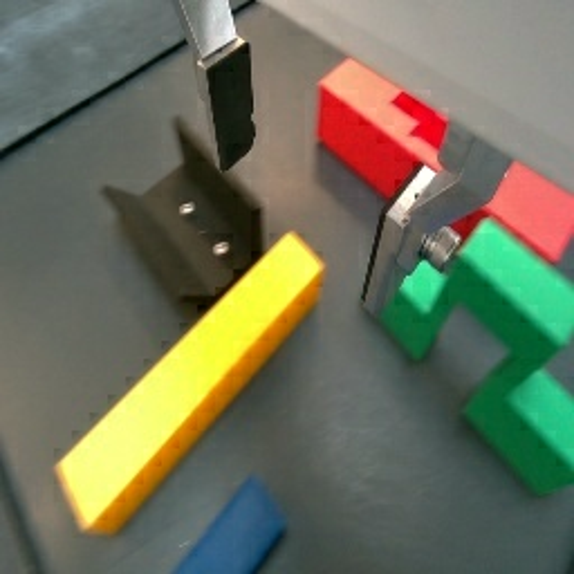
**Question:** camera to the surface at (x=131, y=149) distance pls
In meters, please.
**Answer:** 0.381 m.

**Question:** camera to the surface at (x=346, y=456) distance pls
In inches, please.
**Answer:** 9.8 in.

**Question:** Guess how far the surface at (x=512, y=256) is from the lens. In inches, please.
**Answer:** 7.7 in.

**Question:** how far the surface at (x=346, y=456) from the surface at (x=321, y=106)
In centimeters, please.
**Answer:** 25.1 cm.

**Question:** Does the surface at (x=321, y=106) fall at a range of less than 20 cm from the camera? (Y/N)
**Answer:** N.

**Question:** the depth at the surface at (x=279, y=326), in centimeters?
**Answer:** 26.4 cm.

